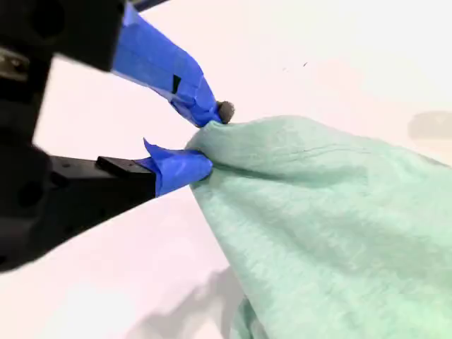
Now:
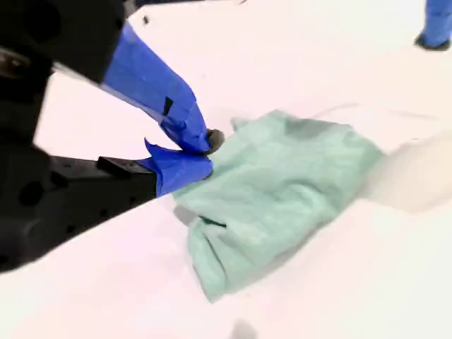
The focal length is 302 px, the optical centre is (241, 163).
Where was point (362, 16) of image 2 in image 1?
out of view
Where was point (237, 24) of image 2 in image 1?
[380, 16]
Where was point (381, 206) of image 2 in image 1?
out of view
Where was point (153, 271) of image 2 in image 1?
[152, 314]
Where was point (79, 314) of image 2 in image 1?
[58, 319]
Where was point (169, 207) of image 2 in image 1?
[204, 232]
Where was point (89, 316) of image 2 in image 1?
[66, 328]
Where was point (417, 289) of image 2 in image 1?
out of view
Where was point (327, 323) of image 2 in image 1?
out of view
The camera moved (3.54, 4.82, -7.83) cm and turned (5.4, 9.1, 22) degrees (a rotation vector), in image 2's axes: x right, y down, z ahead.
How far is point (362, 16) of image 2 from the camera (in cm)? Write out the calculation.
Same point in image 1: out of view, so can't triangulate
Depth by eye ≈ 36.5 cm
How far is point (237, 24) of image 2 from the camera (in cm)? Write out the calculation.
Same point in image 1: (380, 16)
Lens distortion: too large to triangulate
Depth by eye ≈ 51.3 cm
